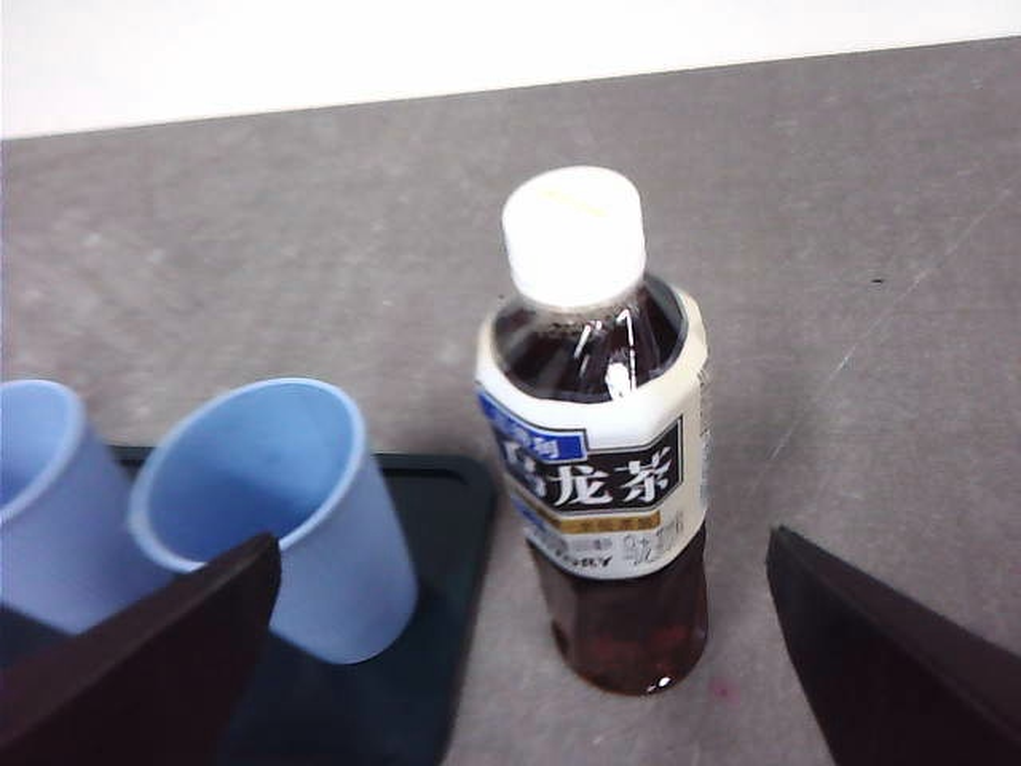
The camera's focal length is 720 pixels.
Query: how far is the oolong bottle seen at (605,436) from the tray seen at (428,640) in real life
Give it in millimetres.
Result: 180mm
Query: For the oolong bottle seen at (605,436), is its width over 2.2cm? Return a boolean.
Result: true
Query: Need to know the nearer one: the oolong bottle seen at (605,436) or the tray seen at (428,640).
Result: the oolong bottle
